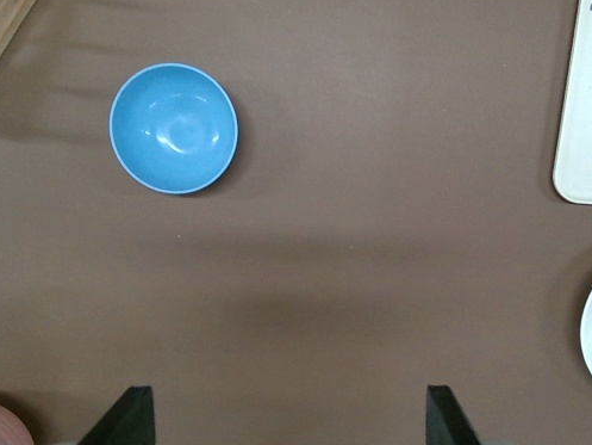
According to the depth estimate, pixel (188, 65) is 52.7 centimeters from the camera.
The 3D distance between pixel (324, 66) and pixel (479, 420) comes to 48.1 centimeters.
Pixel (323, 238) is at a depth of 55.1 centimeters.
